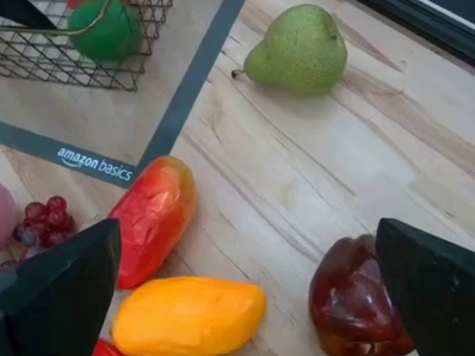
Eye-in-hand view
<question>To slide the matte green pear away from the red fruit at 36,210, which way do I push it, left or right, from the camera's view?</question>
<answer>right</answer>
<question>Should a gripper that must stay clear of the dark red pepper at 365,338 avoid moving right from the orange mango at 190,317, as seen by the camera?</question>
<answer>yes</answer>
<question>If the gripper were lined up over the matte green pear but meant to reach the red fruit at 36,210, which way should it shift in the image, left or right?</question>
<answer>left</answer>
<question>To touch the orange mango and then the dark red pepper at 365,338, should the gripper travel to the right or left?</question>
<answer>right</answer>
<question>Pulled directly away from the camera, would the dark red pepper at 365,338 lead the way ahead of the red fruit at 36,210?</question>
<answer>no</answer>
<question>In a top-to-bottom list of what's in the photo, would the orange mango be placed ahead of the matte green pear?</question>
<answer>no</answer>
